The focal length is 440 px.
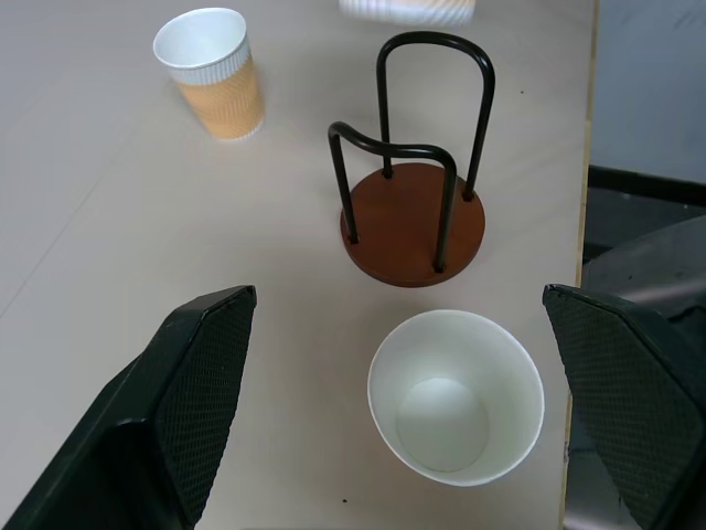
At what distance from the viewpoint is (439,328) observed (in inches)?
8.61

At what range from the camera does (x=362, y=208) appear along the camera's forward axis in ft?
1.097

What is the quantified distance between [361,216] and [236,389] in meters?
0.251

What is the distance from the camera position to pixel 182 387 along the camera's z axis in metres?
0.066

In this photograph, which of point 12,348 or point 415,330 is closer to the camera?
point 415,330

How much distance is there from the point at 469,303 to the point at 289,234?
0.146m

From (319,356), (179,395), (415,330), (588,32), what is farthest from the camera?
(588,32)

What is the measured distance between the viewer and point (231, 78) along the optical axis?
0.336 m

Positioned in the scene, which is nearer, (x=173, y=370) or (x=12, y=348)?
(x=173, y=370)

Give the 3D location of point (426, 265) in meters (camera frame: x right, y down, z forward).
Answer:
(0.051, -0.001, 0.305)

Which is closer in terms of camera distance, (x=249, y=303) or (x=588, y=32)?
(x=249, y=303)

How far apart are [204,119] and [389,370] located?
0.273 meters

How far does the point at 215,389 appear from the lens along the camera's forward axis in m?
0.078

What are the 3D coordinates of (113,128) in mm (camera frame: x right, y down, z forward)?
(-239, -138, 428)

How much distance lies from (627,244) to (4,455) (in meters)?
0.626

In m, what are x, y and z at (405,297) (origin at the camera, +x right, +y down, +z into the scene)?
(0.036, 0.021, 0.306)

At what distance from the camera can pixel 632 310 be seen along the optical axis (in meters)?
0.078

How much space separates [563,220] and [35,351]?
40.5 centimetres

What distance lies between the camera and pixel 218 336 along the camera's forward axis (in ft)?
0.266

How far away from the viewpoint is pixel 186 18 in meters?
0.348

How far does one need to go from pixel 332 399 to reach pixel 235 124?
24.7 centimetres

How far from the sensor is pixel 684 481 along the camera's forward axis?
0.204ft

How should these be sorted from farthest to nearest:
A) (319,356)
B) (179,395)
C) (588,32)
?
(588,32), (319,356), (179,395)
